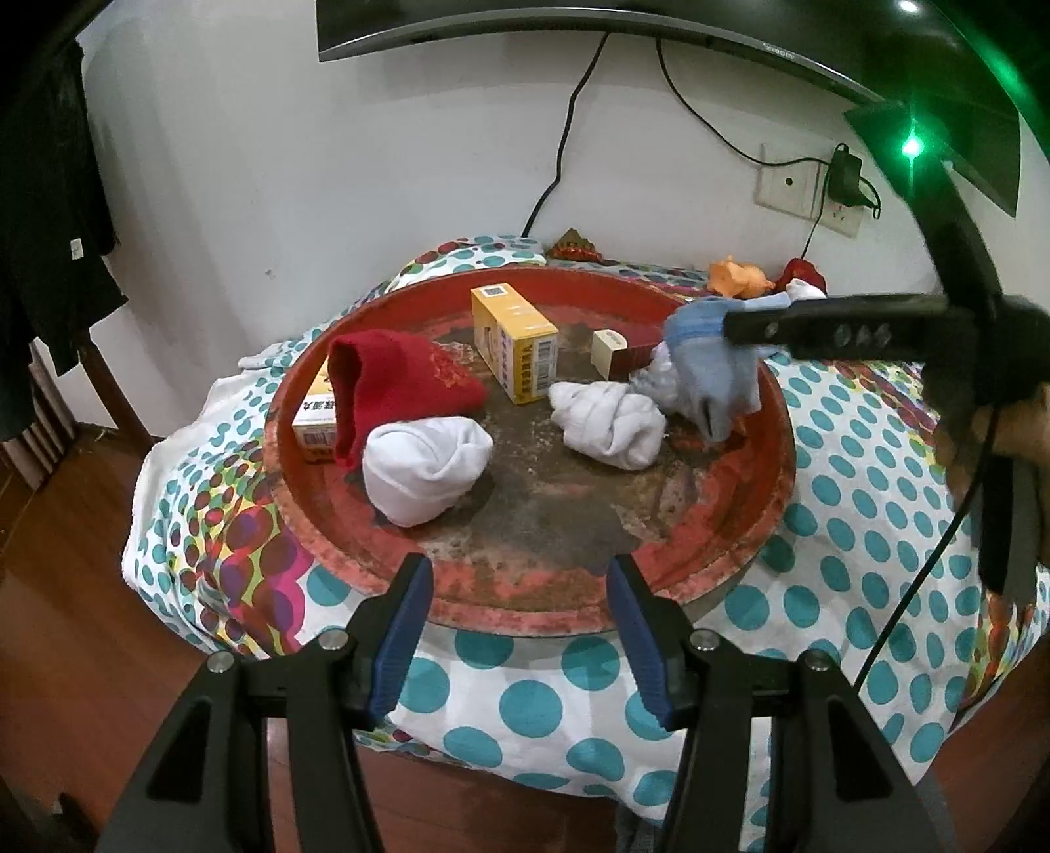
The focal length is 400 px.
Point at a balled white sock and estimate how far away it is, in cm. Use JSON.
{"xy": [427, 473], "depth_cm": 16.7}
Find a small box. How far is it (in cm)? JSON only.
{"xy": [315, 420], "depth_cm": 21.0}
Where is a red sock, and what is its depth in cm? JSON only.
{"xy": [400, 388], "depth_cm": 19.4}
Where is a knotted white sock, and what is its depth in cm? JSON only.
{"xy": [606, 416], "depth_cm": 21.2}
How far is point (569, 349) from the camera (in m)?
0.312
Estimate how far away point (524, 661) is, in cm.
14.9
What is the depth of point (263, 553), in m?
0.183
